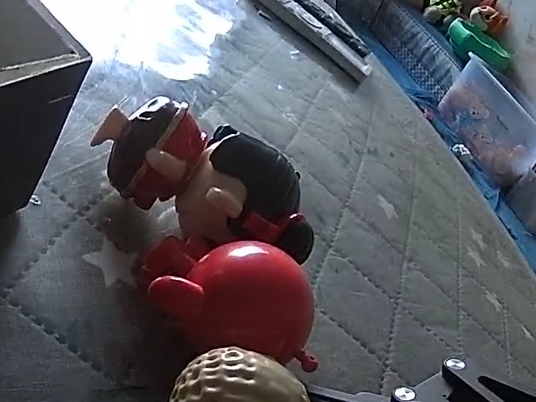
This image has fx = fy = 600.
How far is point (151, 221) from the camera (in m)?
0.266
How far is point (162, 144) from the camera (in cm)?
23.6
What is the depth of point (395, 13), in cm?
217.8
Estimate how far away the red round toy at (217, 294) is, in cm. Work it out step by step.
Real span ≈ 5.8 cm
Edges: (151, 282), (313, 312)
Apparent span = sqrt((313 - 151)^2 + (312 - 282)^2) = 165 px
Depth = focal length * real span / apparent span = 600 * 5.8 / 165 = 21.1 cm
